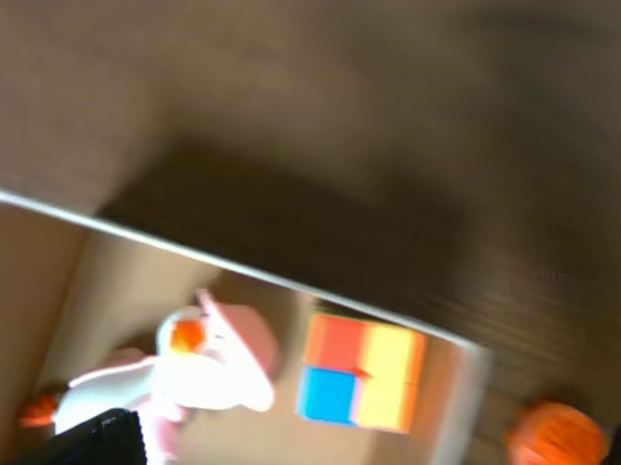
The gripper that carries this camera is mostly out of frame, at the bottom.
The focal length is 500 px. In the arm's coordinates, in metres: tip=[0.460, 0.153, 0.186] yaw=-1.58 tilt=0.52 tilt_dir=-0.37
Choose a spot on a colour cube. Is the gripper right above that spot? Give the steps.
Colour cube: pixel (364, 354)
Going straight down, the gripper lands at: (314, 363)
Error right in the picture ≈ 0.024 m
Error up in the picture ≈ 0.004 m
Picture right, in the arm's axes = (cos(yaw), sin(yaw)) = (cos(-1.58), sin(-1.58)) = (-0.009, -1.000)
Picture up, in the arm's axes = (-sin(yaw), cos(yaw)) = (1.000, -0.009)
Move = error right × picture right + error up × picture up = 0.024 × (-0.009, -1.000) + 0.004 × (1.000, -0.009) = (0.004, -0.024) m
New position = tip + move = (0.460, 0.153) + (0.004, -0.024) = (0.464, 0.129) m
Length of the move = √(0.004² + (-0.024)²) = 0.024 m
Lined up (within 0.02 m)? 0.024 ≥ 0.02, so no
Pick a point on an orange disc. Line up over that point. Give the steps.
Orange disc: pixel (557, 441)
Going straight down, the gripper lands at: (314, 363)
Error right in the picture ≈ 0.143 m
Error up in the picture ≈ -0.052 m
Picture right, in the arm's axes = (cos(yaw), sin(yaw)) = (cos(-1.58), sin(-1.58)) = (-0.009, -1.000)
Picture up, in the arm's axes = (-sin(yaw), cos(yaw)) = (1.000, -0.009)
Move = error right × picture right + error up × picture up = 0.143 × (-0.009, -1.000) + (-0.052) × (1.000, -0.009) = (-0.053, -0.143) m
New position = tip + move = (0.460, 0.153) + (-0.053, -0.143) = (0.407, 0.010) m
Length of the move = √((-0.053)² + (-0.143)²) = 0.153 m
Lined up already (within 0.02 m)? 0.153 ≥ 0.02, so no
